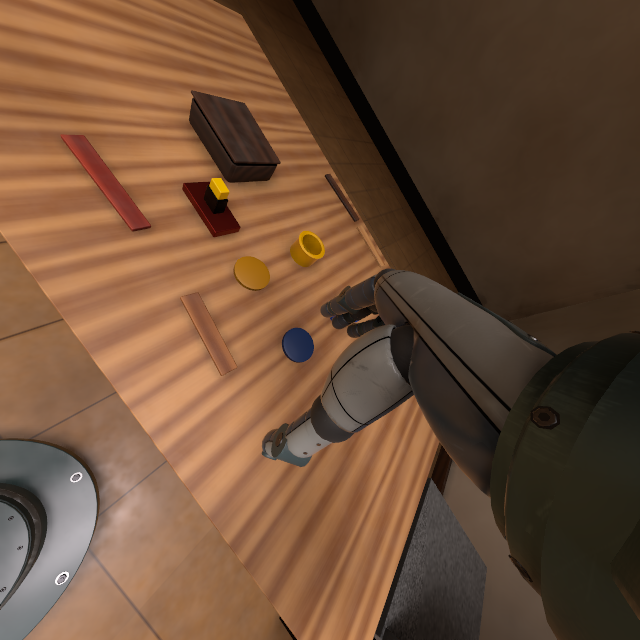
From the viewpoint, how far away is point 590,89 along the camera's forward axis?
88.91 inches

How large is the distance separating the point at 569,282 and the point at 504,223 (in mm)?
1114

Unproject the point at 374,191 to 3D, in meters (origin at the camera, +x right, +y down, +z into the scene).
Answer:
(0.629, -1.482, 2.622)

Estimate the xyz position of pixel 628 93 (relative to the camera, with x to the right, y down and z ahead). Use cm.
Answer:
(291.5, -214.0, 214.7)

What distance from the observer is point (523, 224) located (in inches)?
117.32

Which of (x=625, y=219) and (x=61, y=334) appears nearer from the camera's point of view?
(x=61, y=334)

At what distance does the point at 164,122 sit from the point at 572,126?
3945 mm

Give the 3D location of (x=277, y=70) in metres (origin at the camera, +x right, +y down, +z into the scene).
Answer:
(-0.407, -2.391, 2.178)

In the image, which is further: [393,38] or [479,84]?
[393,38]

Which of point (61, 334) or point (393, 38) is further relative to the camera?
point (393, 38)

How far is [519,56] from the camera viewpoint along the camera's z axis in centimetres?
242.6

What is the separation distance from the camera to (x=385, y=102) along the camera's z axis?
3297 mm

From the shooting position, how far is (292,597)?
351 millimetres

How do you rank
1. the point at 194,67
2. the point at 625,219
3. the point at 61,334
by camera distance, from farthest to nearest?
the point at 625,219, the point at 61,334, the point at 194,67

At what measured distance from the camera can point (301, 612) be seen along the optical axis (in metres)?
0.352

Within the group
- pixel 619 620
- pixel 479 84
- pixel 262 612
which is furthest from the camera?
pixel 479 84

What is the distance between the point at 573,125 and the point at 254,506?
419.1 cm

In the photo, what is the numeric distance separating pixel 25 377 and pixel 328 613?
3.494 ft

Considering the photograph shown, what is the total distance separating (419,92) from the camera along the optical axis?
3.029 metres

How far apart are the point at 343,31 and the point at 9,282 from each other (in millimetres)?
4877

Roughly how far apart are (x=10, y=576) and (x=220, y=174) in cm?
106.5

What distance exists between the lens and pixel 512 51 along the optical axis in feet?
8.002

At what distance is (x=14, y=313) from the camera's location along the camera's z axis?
75.6 centimetres
